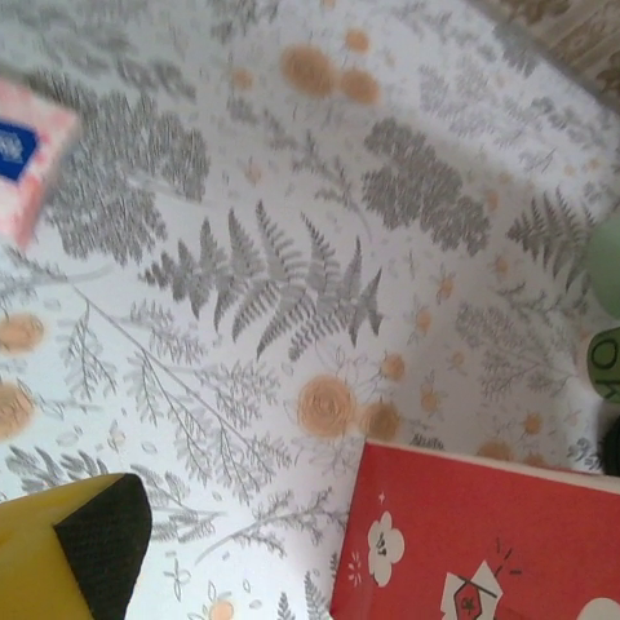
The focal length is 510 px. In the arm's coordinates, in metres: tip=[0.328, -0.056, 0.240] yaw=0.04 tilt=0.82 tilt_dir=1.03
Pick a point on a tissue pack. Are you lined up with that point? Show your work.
Tissue pack: pixel (21, 134)
Going straight down, the gripper lands at: (189, 444)
Gap right in the image: about -0.093 m
Gap up in the image: about 0.152 m
Image right, in the arm's axes = (cos(yaw), sin(yaw)) = (cos(0.04), sin(0.04)) = (0.999, 0.040)
Image up, in the arm's axes = (-sin(yaw), cos(yaw)) = (-0.040, 0.999)
Move = gap right * image right + gap up * image up = -0.093 * (0.999, 0.040) + 0.152 * (-0.040, 0.999) = (-0.099, 0.148) m
New position = tip + move = (0.328, -0.056) + (-0.099, 0.148) = (0.229, 0.092) m
Distance to move = sqrt((-0.099)^2 + 0.148^2) = 0.178 m
Lined up (within 0.02 m)? 0.178 >= 0.02, so no
